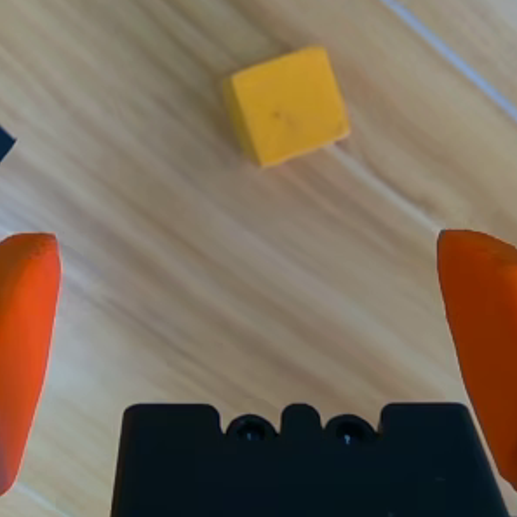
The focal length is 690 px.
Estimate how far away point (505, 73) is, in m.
0.33
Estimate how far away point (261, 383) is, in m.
0.33
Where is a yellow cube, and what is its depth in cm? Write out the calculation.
Location: (286, 107)
Opposite edges: (236, 125), (337, 88)
Size in the image = √((337 - 236)² + (125 - 88)²) = 108 px
Actual size ≈ 4.4 cm
Depth = focal length · actual size / size in the image = 690 · 4.4 / 108 = 28.1 cm
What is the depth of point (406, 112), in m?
0.32
